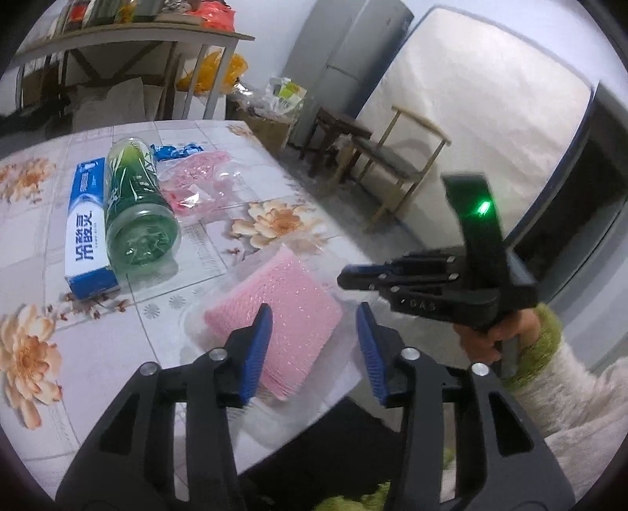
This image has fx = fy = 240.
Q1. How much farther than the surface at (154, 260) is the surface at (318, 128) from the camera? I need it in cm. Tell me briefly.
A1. It's 139.7 cm farther away.

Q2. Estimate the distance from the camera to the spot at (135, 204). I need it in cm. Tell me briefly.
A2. The spot at (135, 204) sits about 14.6 cm away.

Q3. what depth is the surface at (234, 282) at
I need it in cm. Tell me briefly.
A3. Estimated at 22.5 cm.

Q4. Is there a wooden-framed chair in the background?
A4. Yes, a chair with a wooden frame stands in the background.

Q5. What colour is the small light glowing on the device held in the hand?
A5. Bright green.

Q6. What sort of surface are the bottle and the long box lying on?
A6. They are lying on a table with a pale, flower-patterned covering.

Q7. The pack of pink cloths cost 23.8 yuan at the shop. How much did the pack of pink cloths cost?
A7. The pack of pink cloths cost 23.8 yuan.

